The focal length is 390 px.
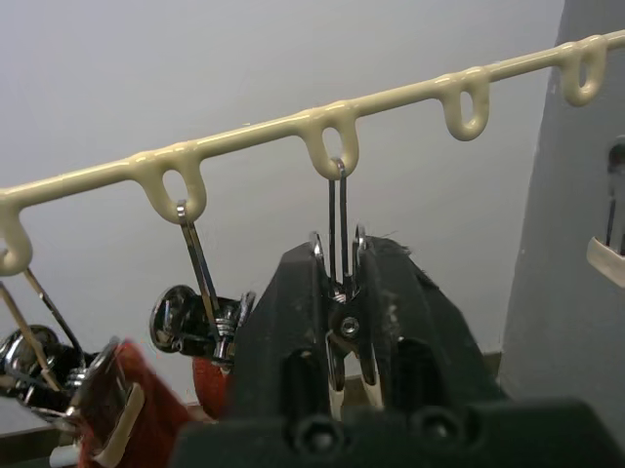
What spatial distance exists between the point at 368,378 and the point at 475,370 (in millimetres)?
23

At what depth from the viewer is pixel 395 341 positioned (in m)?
0.07

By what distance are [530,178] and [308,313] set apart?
0.88 meters

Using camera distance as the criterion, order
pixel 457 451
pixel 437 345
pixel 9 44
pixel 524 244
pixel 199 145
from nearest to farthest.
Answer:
1. pixel 457 451
2. pixel 437 345
3. pixel 199 145
4. pixel 9 44
5. pixel 524 244

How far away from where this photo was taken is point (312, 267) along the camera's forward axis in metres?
0.09

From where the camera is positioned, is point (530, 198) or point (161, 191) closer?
point (161, 191)

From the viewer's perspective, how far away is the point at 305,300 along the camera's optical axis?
0.07m

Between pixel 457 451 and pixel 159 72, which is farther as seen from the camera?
pixel 159 72

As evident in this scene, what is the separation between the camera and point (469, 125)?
0.15 metres

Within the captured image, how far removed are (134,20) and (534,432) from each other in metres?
0.78

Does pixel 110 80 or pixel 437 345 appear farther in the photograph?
pixel 110 80

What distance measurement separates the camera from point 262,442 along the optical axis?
51 mm

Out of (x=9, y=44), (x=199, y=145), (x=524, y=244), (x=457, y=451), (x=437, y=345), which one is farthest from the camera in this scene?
(x=524, y=244)

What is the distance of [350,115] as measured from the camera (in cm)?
12.2

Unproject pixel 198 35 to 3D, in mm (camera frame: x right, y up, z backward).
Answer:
(-203, 340, -661)

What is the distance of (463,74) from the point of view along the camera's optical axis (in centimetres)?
12.5

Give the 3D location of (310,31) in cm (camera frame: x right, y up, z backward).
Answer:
(-1.0, 35.4, -67.7)

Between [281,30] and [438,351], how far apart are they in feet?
2.35

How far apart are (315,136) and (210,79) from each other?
646 millimetres

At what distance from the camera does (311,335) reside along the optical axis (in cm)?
6.7

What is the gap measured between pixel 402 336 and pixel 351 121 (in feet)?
0.26

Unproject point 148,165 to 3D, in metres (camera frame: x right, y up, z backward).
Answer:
(-0.050, 0.020, -0.114)

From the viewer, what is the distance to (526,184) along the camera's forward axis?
82.2 centimetres
